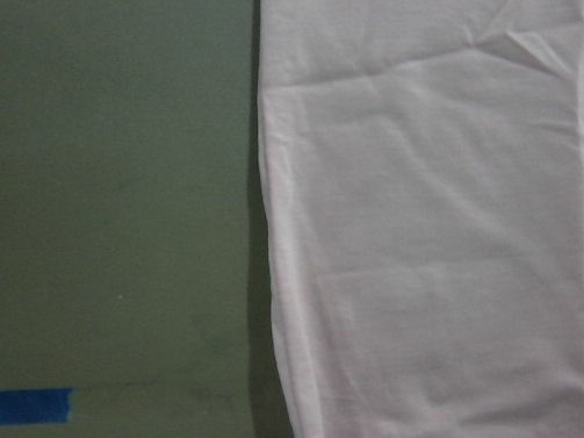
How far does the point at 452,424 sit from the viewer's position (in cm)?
17.2

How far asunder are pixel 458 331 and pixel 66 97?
0.465 feet

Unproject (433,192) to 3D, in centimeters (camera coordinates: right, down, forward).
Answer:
(4.5, -0.9, 17.3)

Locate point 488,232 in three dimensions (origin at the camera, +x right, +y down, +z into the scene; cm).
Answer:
(6.3, 0.4, 17.5)

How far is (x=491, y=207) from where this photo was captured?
17.5cm

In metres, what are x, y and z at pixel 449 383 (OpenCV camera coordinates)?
(0.050, 0.052, 0.172)

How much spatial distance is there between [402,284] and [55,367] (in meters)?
0.108

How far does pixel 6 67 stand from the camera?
0.527ft

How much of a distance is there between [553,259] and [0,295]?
0.172m

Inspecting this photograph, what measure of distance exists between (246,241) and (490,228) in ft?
0.256

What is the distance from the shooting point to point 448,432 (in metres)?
0.172

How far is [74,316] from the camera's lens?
16.1 cm

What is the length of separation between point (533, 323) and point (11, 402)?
0.534 ft

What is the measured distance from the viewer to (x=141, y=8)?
0.544ft

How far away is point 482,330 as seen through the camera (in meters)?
0.174

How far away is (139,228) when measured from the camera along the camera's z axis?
6.44 inches

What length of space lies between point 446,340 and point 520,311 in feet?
0.086

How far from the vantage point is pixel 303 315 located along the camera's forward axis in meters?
0.168
